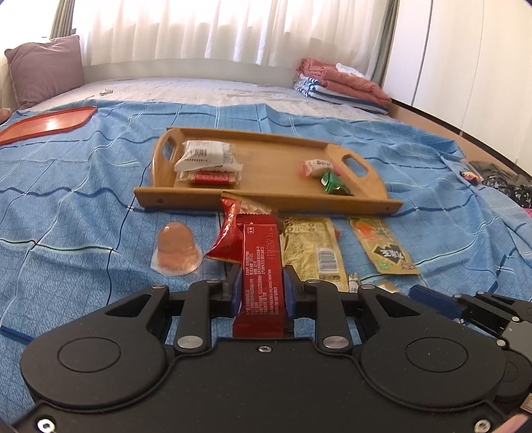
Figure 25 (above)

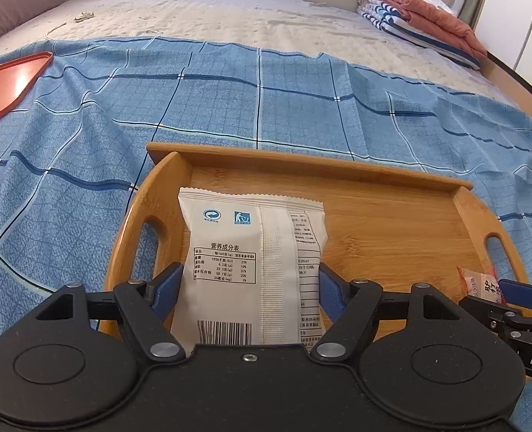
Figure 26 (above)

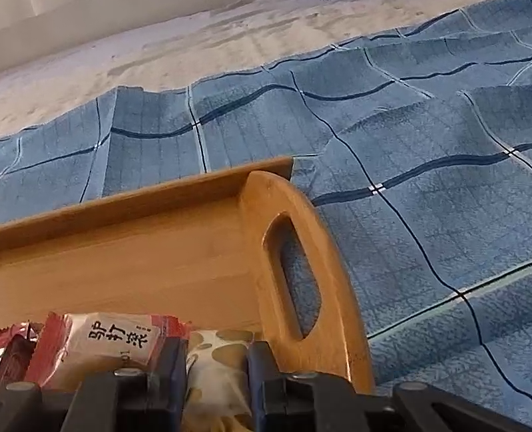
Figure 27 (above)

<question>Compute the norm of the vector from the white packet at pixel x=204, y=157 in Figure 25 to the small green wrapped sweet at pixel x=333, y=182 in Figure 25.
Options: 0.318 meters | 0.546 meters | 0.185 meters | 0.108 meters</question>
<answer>0.185 meters</answer>
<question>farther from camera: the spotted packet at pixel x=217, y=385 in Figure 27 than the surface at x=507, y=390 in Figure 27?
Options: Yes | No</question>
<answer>No</answer>
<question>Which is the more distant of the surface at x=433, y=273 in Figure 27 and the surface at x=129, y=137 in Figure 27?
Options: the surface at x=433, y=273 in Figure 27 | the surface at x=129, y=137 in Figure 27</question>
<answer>the surface at x=129, y=137 in Figure 27</answer>
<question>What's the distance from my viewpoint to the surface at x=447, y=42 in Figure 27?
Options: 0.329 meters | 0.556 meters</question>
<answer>0.556 meters</answer>
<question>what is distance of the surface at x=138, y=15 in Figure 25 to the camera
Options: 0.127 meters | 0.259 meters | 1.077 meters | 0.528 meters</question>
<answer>1.077 meters</answer>
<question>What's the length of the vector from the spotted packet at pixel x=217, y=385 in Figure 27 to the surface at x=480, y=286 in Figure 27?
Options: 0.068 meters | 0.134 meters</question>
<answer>0.134 meters</answer>
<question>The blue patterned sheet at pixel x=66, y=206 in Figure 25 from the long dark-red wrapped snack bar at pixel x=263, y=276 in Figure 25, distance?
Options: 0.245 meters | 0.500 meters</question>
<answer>0.245 meters</answer>
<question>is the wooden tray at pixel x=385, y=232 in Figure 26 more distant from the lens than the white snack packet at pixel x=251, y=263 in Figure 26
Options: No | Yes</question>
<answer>Yes</answer>
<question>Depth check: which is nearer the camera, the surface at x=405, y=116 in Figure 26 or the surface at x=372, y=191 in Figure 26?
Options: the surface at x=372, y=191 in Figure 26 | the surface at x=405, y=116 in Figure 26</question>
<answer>the surface at x=372, y=191 in Figure 26</answer>
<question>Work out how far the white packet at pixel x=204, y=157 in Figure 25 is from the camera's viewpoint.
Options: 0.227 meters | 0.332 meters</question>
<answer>0.332 meters</answer>
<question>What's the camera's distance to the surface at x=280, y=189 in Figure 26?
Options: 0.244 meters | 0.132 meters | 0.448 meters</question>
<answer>0.244 meters</answer>
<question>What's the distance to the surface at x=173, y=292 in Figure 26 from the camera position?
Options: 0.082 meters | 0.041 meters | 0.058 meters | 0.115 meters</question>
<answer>0.115 meters</answer>
